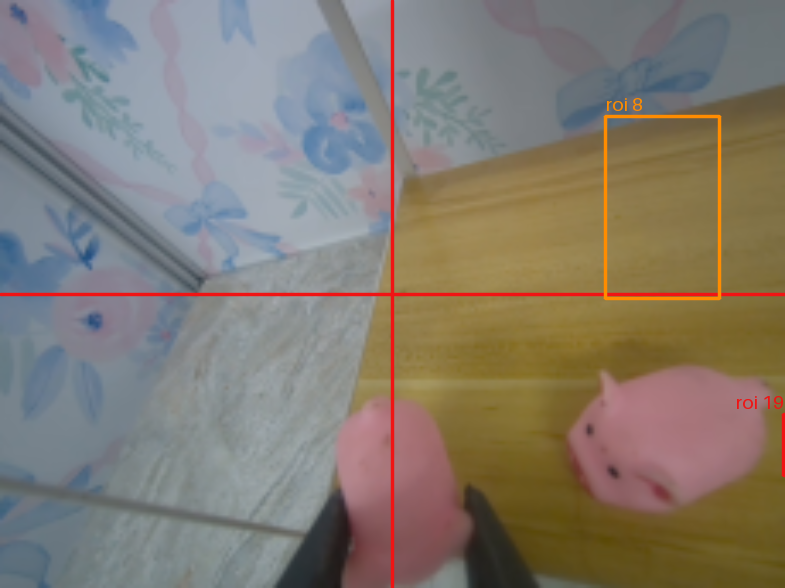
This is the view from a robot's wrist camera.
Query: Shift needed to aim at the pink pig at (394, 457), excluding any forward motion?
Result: 0.2 cm left, 1.9 cm up.
